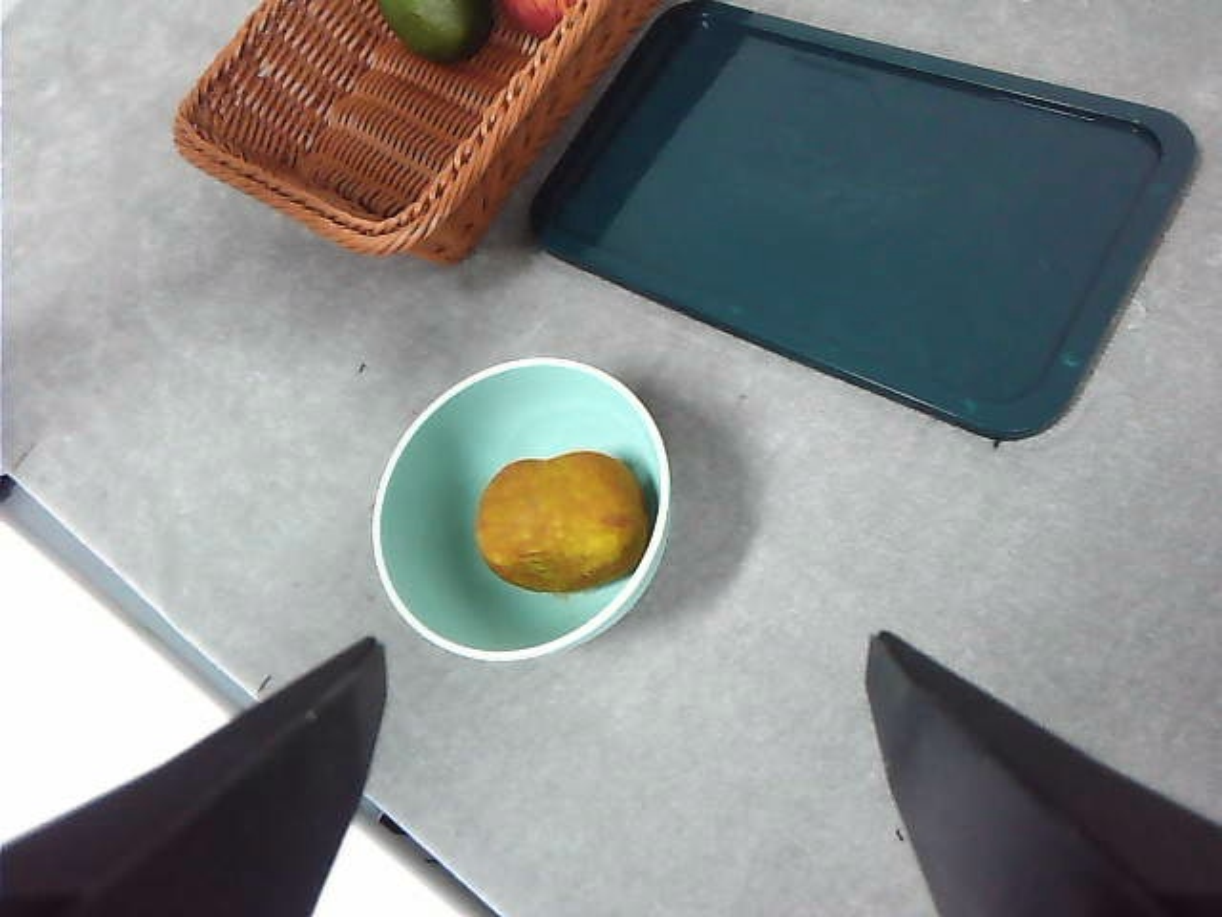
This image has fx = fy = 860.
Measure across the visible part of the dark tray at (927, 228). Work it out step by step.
Real span ≈ 26.9 cm
Opposite edges: (612, 87), (1126, 294)
Apparent span = √((1126 − 612)² + (294 − 87)²) = 554 px
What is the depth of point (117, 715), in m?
0.40
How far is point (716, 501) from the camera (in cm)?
36.5
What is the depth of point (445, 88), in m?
0.48
